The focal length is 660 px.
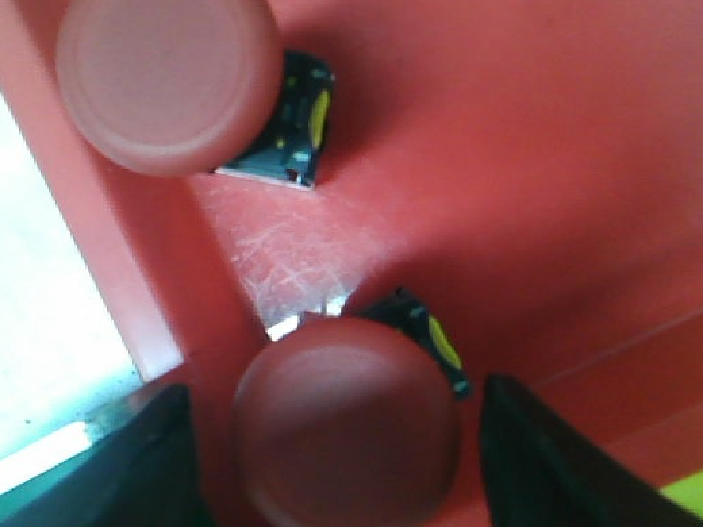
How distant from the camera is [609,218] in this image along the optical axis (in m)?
0.178

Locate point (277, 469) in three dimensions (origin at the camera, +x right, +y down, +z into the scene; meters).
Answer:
(-0.012, 0.033, 0.109)

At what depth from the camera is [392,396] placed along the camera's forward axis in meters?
0.107

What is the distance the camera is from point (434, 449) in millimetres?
107

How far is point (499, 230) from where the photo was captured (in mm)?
180

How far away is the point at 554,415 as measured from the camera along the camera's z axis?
0.100 meters

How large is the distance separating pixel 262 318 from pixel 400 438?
8.6 cm

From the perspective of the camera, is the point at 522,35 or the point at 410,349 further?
the point at 522,35

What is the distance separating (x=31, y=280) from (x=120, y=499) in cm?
13.7

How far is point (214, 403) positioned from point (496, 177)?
9.4 cm

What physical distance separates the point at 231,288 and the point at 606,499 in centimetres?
12.4

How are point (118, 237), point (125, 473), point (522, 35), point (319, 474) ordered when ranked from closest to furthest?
1. point (125, 473)
2. point (319, 474)
3. point (118, 237)
4. point (522, 35)

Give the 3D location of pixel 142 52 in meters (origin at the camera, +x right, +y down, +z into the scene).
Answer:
(-0.035, -0.035, 0.110)

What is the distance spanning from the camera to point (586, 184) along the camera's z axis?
178 millimetres

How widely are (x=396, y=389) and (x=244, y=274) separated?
3.50 inches

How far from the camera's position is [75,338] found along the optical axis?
195mm

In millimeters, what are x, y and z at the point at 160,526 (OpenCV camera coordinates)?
(-27, 36, 93)

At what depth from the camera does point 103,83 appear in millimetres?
112

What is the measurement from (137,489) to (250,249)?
107 mm

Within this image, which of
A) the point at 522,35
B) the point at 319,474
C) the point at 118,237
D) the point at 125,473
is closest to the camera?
the point at 125,473

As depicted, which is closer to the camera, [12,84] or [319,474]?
[319,474]

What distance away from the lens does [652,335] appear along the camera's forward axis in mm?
177

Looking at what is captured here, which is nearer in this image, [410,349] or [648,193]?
[410,349]
